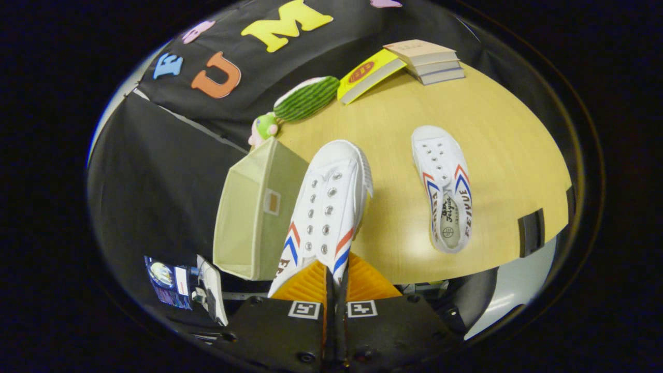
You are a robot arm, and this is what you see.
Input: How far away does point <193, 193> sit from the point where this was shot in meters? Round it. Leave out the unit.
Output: 0.79
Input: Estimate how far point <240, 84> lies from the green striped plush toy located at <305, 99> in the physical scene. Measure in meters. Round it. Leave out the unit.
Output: 0.46
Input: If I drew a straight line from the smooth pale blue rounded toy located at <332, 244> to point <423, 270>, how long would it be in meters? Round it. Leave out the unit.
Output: Not visible.
